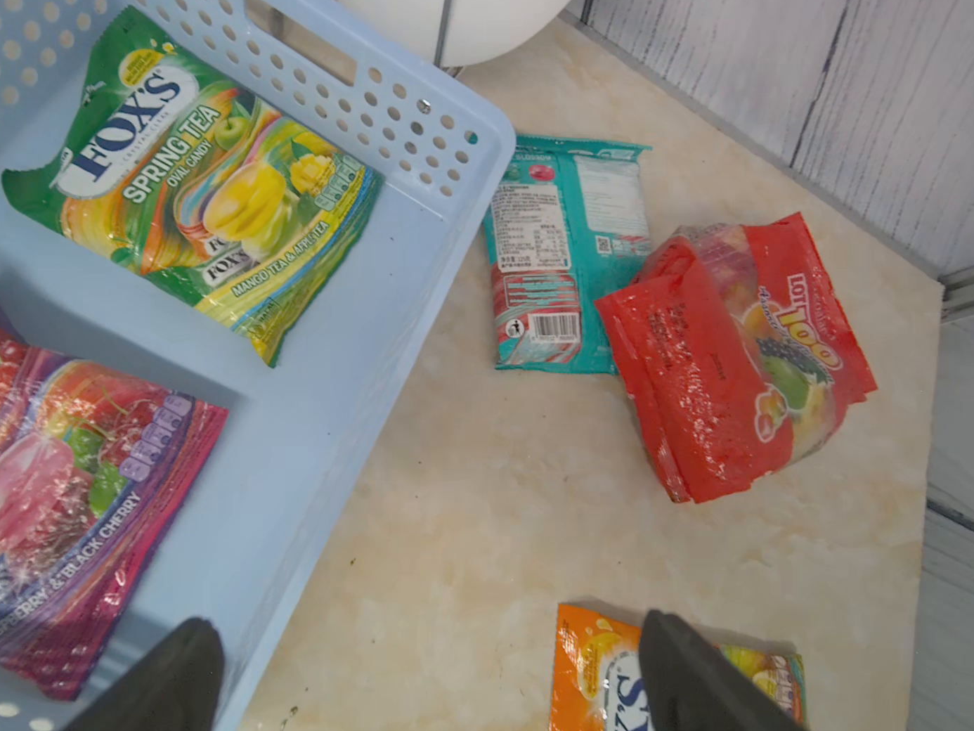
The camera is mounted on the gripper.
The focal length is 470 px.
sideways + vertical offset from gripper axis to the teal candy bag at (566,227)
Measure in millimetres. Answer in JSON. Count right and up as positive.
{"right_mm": 86, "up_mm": 19}
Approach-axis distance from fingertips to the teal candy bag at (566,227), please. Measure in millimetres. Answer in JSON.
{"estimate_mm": 253}
